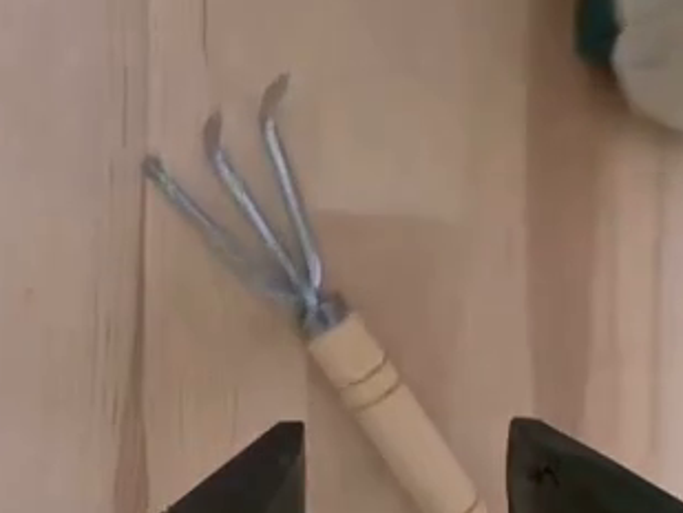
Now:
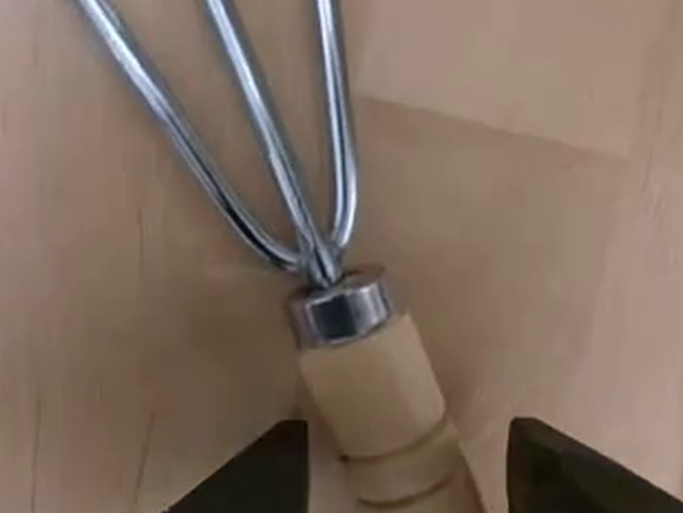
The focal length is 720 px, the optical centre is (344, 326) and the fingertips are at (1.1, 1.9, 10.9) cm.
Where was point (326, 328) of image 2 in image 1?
[316, 326]
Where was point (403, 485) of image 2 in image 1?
[366, 399]
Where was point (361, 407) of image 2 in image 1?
[340, 363]
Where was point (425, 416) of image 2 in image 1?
[374, 361]
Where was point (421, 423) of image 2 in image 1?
[369, 368]
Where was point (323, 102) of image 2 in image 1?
[294, 223]
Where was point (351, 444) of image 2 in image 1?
[338, 381]
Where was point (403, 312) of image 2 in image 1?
[354, 312]
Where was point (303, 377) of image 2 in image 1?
[307, 354]
